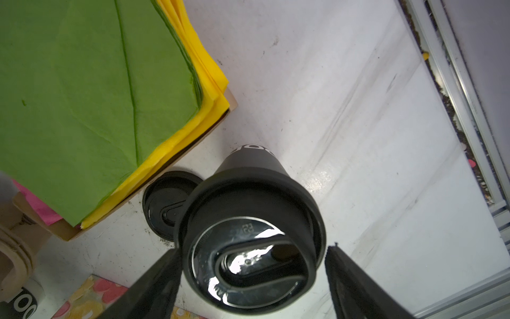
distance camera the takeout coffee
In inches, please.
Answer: 3.3 inches
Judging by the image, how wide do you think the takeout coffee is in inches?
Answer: 3.0 inches
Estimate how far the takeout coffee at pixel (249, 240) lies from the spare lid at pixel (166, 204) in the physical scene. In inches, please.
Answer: 6.2 inches
